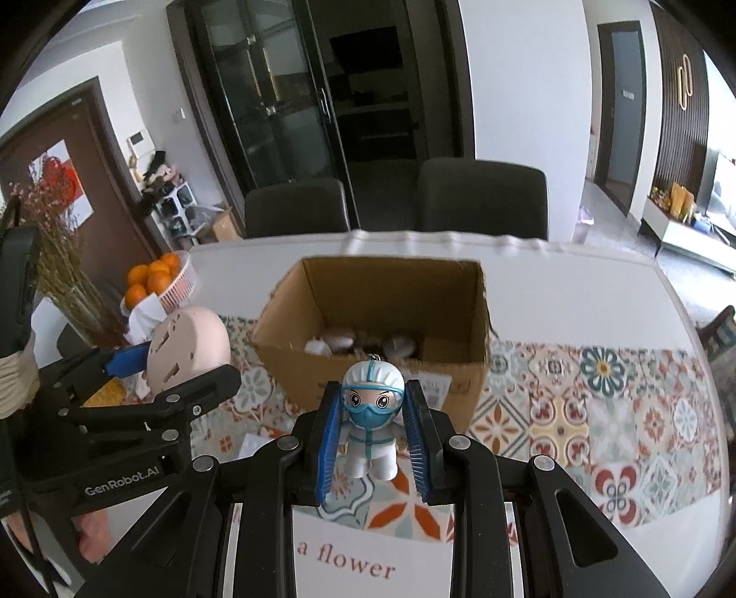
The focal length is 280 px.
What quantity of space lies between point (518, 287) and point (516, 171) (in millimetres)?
391

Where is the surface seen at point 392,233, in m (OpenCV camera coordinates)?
(0.048, -0.195, 0.649)

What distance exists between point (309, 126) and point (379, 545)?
5.799 feet

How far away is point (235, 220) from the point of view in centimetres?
180.1

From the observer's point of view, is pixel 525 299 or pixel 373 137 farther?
pixel 373 137

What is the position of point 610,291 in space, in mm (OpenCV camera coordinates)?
(479, -50, 421)

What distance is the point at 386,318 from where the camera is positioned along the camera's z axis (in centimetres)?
40.7

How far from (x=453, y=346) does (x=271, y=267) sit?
0.47 metres

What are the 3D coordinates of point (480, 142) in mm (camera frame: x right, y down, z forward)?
(508, -822, 1085)

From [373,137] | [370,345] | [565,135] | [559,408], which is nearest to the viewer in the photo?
[559,408]

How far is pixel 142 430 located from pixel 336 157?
1662 millimetres

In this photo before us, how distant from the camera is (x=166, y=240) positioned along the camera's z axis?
5.721 feet

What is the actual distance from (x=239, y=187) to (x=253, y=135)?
0.41m

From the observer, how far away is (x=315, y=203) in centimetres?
72.2

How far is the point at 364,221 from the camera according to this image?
2.19m

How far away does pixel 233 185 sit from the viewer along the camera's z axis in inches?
64.41

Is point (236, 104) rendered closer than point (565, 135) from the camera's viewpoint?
No

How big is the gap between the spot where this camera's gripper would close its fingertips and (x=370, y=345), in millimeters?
292

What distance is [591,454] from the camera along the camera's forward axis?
0.830ft

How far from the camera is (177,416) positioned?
3.75 inches

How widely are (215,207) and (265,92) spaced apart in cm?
88.7

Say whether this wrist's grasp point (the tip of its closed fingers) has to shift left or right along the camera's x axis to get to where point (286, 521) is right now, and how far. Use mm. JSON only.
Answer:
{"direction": "left", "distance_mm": 20}

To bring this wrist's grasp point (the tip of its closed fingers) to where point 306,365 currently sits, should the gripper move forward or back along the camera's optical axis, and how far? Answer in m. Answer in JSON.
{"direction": "forward", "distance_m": 0.139}

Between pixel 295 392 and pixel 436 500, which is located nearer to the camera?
pixel 436 500

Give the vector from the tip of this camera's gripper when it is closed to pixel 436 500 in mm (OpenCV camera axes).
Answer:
(16, 13, -66)

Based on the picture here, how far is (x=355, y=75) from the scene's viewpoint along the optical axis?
7.635ft

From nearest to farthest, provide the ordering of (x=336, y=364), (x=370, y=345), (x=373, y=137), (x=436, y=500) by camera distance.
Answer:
1. (x=436, y=500)
2. (x=336, y=364)
3. (x=370, y=345)
4. (x=373, y=137)
